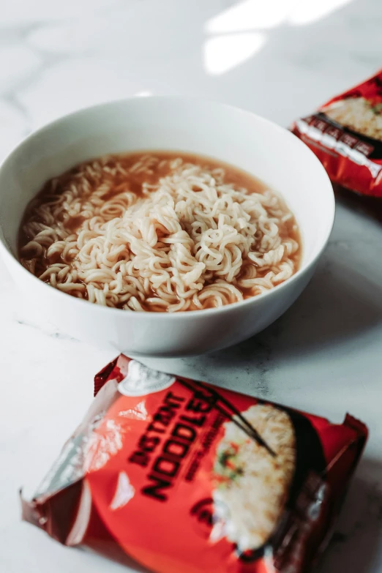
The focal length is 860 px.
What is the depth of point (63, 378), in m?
0.409
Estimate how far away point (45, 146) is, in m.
0.454
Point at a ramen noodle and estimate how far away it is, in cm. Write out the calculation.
Position in the image: (158, 233)
Edge pixels: (22, 228), (298, 237)
Apparent span = sqrt((298 - 22)^2 + (237 - 228)^2) = 276 px
Actual span: about 14.3 cm
Distance = focal length * actual span / apparent span = 860 * 14.3 / 276 = 44.6 cm
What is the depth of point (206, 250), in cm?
42.9
